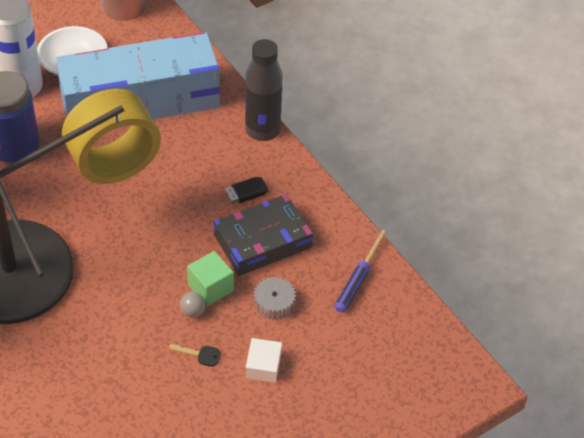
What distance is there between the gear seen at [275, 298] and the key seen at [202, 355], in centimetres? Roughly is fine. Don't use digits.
ten centimetres
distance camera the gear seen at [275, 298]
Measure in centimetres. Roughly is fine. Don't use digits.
one hundred forty-seven centimetres
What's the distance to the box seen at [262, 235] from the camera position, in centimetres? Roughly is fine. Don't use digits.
one hundred fifty-one centimetres
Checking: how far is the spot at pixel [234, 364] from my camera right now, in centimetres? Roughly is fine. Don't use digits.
one hundred forty-four centimetres
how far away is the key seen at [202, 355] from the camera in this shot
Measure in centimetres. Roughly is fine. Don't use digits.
one hundred forty-four centimetres
